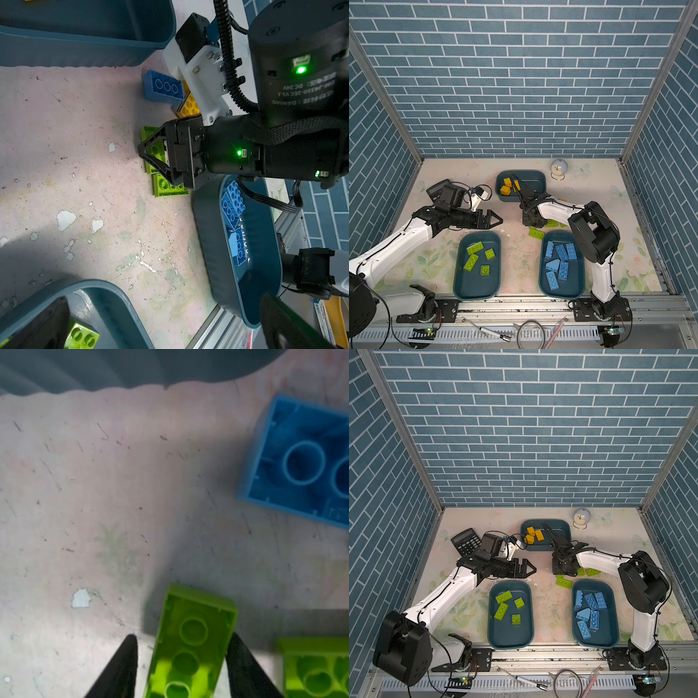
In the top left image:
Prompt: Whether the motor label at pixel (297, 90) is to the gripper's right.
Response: Yes.

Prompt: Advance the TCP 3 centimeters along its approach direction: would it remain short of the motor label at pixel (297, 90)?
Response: Yes.

